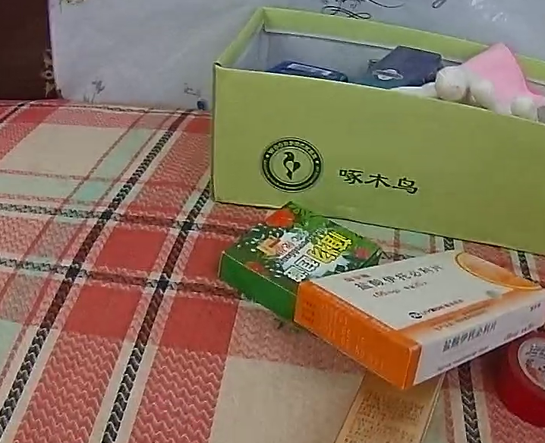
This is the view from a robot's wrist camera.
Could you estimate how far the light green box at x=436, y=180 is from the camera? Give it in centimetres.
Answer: 32
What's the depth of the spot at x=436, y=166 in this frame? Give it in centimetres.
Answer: 31
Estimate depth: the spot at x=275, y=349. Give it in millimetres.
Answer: 257
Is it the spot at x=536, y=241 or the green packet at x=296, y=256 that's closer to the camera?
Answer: green packet at x=296, y=256
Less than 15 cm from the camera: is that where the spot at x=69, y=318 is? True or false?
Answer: False
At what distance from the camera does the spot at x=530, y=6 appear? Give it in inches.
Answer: 16
